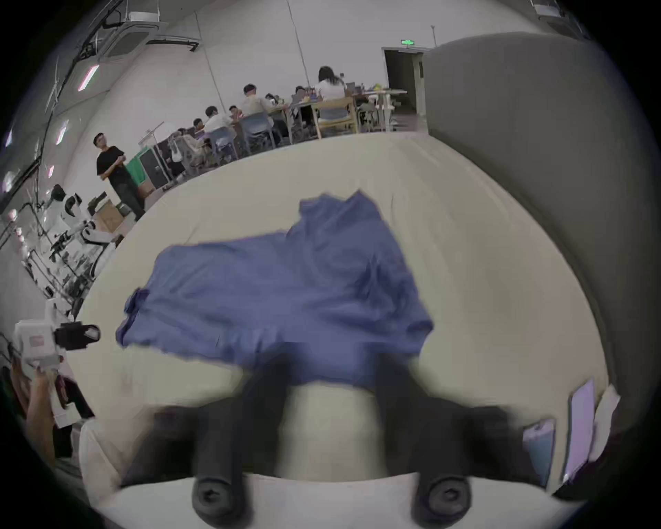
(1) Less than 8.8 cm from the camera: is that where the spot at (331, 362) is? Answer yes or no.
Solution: No.
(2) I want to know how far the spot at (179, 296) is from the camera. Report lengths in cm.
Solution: 32.4
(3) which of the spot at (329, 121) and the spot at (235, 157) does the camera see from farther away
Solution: spot at (235, 157)
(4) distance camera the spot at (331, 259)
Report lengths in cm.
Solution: 32.2
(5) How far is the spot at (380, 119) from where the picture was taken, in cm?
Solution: 295.3
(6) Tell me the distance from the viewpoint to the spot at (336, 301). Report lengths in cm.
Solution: 26.5
